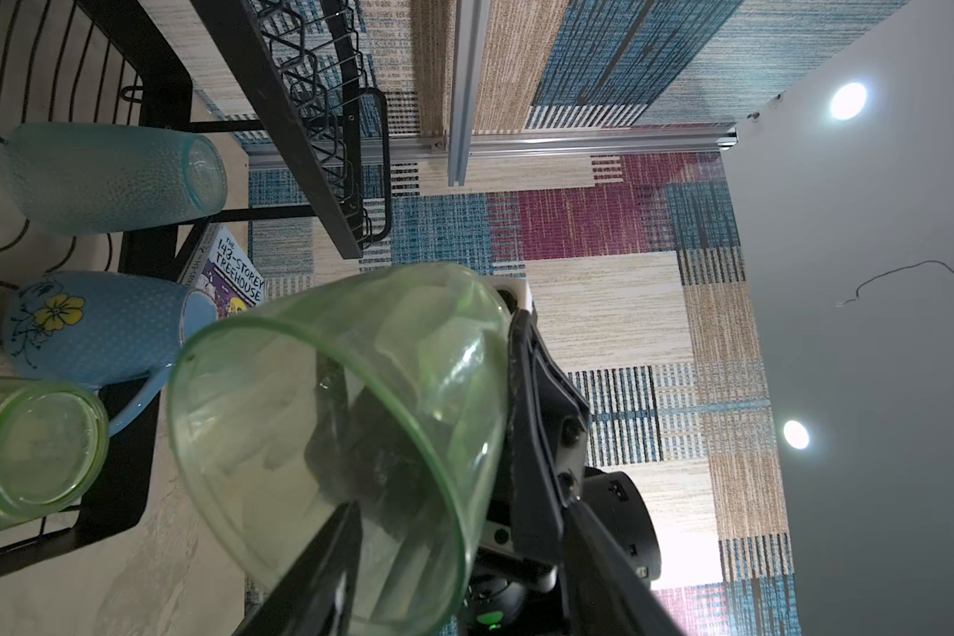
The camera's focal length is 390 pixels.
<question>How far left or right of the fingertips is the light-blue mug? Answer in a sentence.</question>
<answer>It comes to 25.2 cm left.</answer>
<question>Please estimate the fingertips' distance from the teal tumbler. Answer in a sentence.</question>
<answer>The teal tumbler is 33.6 cm away.</answer>
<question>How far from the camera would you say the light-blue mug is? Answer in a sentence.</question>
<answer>That's 26.9 cm.</answer>
